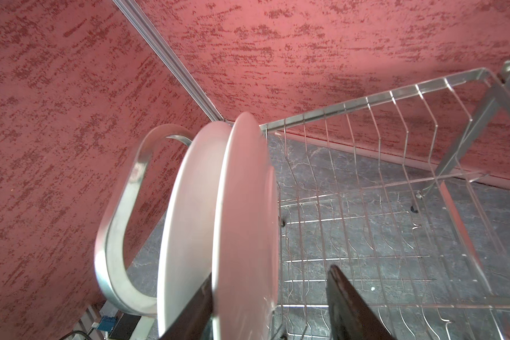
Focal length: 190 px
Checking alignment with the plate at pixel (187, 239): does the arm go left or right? Left
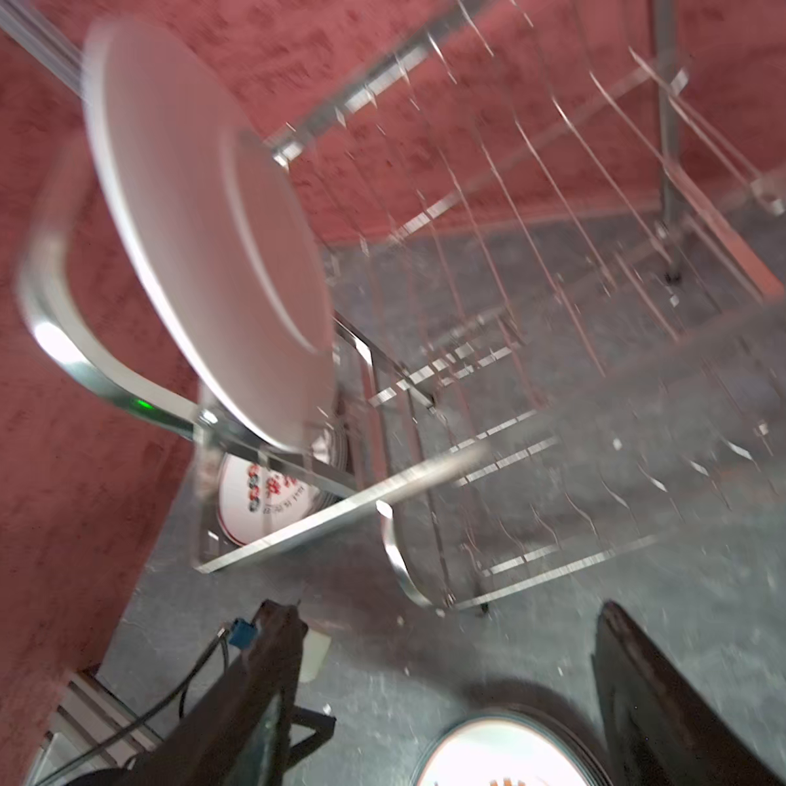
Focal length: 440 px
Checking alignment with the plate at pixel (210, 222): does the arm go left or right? Left
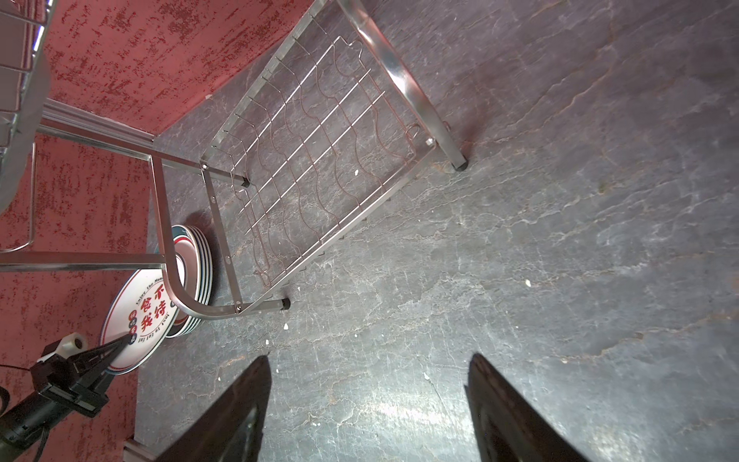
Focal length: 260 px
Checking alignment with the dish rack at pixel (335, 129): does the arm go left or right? Left
